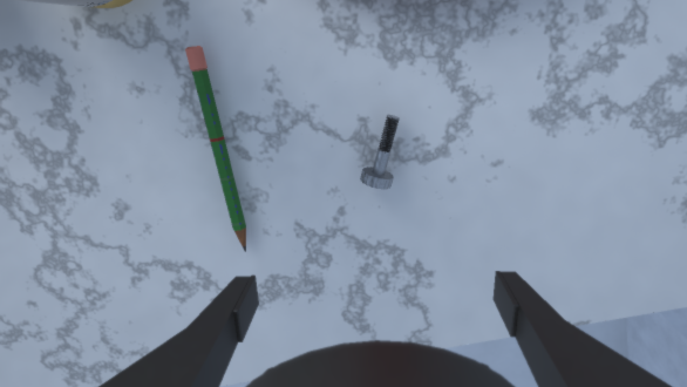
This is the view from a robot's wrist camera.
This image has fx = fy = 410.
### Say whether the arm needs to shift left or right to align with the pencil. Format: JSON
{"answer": "left"}

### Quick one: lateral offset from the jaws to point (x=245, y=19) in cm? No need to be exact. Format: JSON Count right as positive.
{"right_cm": -7}

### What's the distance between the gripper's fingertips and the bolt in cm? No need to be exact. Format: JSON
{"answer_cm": 12}

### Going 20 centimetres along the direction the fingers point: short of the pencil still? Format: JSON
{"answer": false}

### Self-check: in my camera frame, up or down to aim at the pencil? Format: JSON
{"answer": "up"}

